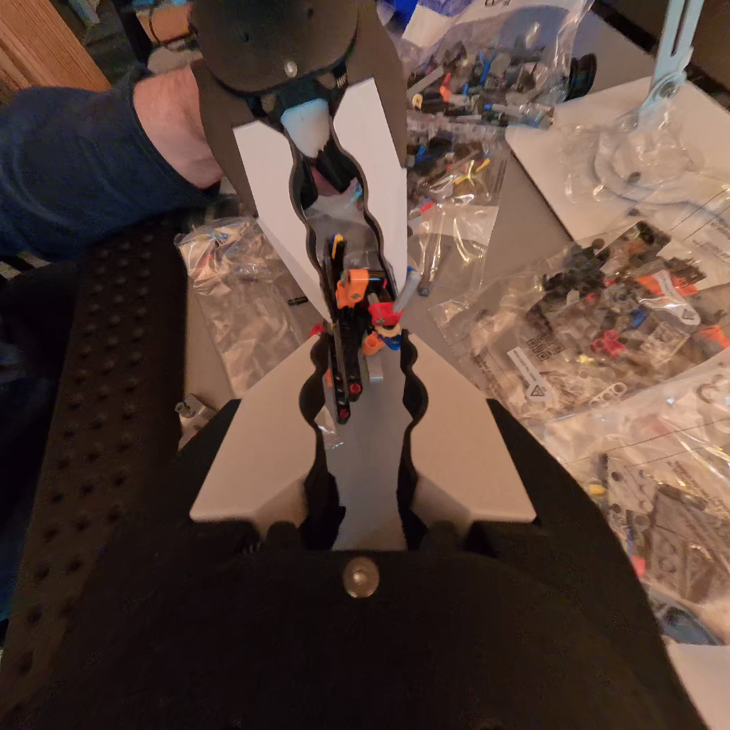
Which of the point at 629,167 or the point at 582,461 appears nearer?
the point at 582,461

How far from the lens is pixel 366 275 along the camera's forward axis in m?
0.143

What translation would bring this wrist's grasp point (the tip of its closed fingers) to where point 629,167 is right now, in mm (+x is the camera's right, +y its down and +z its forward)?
(209, -142, 90)

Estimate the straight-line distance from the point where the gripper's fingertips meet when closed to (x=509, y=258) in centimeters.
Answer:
15.9

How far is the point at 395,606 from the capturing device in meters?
0.046

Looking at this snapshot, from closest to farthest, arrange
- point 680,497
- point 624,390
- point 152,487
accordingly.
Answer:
point 152,487
point 680,497
point 624,390

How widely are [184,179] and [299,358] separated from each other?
0.243 metres

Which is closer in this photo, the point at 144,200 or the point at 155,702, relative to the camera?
the point at 155,702

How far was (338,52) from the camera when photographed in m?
0.137

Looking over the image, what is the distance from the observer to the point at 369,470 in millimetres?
197

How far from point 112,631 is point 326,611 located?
1.29 inches

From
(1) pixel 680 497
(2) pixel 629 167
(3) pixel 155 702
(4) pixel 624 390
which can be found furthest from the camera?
(2) pixel 629 167

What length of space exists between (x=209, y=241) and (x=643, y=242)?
30.9cm

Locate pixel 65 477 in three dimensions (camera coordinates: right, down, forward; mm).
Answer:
(-202, 76, 206)

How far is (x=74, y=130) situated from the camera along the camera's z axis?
0.763 feet

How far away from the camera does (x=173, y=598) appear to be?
47 millimetres

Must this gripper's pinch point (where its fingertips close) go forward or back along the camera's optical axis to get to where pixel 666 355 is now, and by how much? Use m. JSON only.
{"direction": "forward", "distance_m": 0.033}

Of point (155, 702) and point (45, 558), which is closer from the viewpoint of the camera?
point (155, 702)

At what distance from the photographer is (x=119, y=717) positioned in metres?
0.037

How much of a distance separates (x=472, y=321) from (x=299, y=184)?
142 millimetres

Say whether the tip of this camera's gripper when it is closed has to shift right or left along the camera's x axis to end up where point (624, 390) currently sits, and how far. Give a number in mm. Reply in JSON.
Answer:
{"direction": "right", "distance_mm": 153}

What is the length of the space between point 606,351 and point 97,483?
338 millimetres

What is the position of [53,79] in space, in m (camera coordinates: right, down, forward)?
(-0.477, -0.437, 0.468)

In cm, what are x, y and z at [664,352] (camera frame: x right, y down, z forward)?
(18.2, -0.8, 18.6)

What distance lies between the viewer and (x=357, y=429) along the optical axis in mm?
209

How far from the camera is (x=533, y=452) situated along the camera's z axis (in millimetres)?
76

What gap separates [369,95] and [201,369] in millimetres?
214
